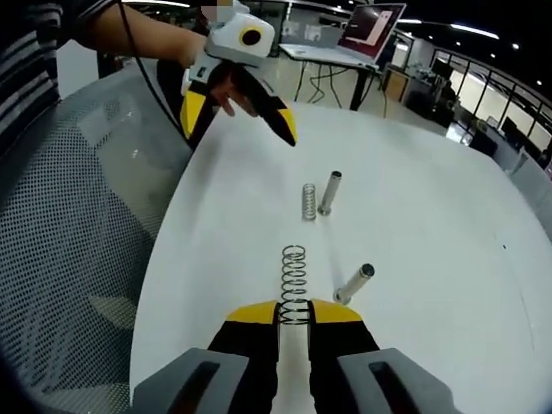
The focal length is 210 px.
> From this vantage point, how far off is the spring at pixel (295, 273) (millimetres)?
194 millimetres
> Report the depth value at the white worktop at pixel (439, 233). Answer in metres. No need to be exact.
0.25 metres
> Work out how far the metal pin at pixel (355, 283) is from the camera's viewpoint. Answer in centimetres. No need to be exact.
15 centimetres
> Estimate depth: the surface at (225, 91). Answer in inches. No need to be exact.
10 inches
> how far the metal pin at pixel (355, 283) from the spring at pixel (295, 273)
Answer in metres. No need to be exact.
0.06 metres
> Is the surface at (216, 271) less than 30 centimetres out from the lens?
Yes
